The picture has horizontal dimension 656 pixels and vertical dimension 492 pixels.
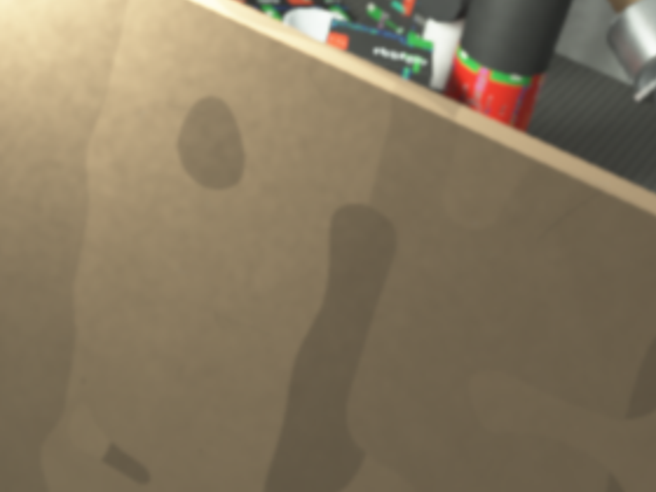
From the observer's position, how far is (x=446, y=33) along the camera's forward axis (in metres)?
1.457

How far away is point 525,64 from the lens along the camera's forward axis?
4.188 feet

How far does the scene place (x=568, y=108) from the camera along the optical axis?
1607mm

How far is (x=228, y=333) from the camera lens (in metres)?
0.894

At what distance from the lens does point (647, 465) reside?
2.565ft

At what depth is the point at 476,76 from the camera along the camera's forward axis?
4.236ft

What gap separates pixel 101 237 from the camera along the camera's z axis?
2.995ft

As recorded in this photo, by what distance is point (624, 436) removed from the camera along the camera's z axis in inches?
30.76
